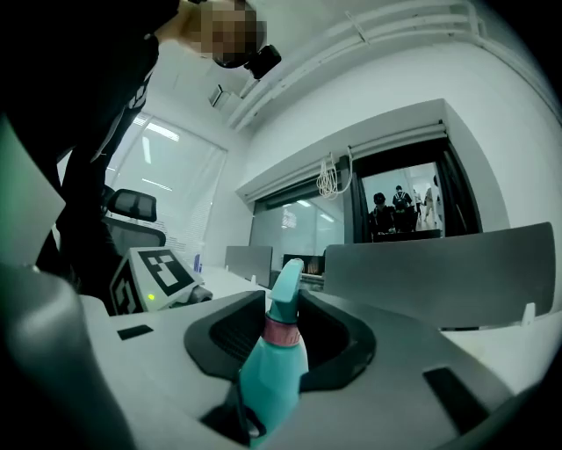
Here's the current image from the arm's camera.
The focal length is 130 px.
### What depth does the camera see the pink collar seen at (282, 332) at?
about 8.3 centimeters

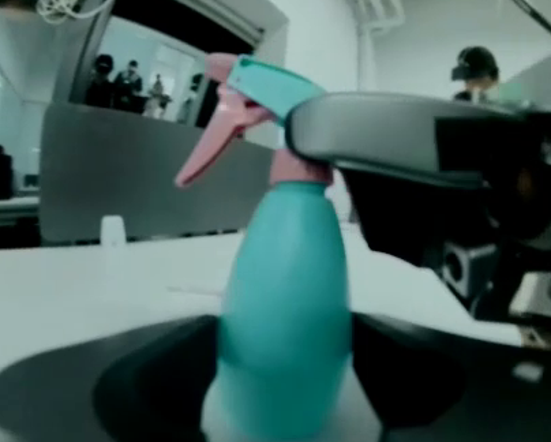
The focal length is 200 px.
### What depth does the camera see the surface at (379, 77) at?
about 165.6 centimeters

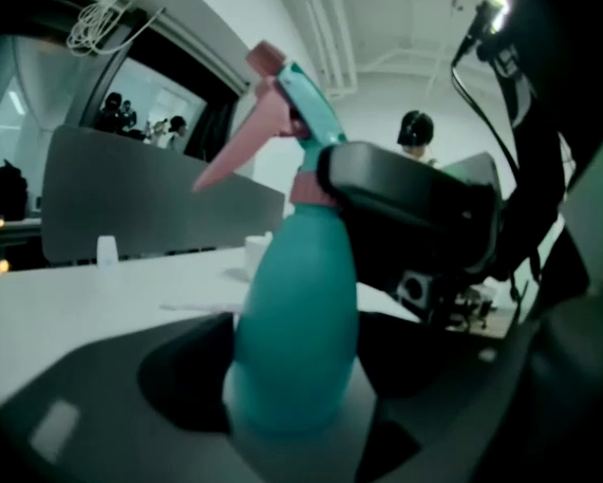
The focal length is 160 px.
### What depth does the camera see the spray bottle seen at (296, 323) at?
about 5.9 centimeters

